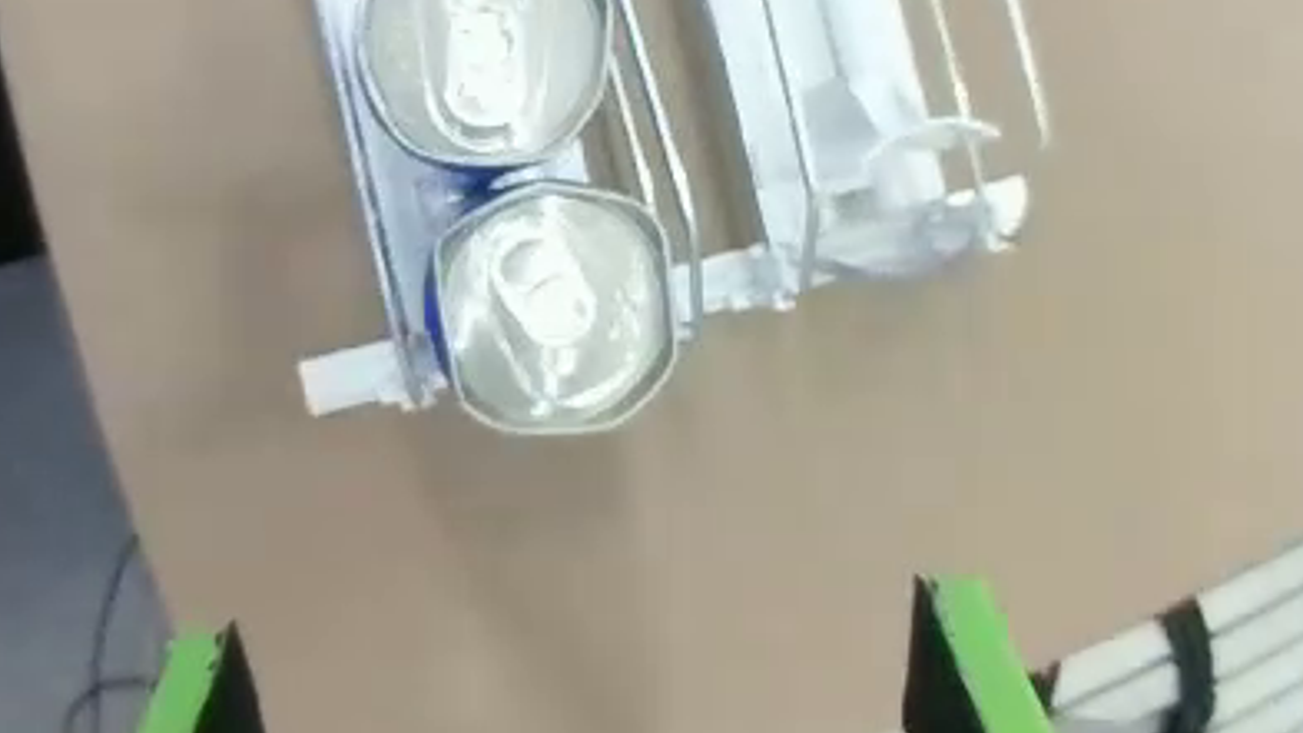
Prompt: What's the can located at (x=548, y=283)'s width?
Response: 4.8 centimetres

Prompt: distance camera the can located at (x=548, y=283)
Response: 23.3 centimetres

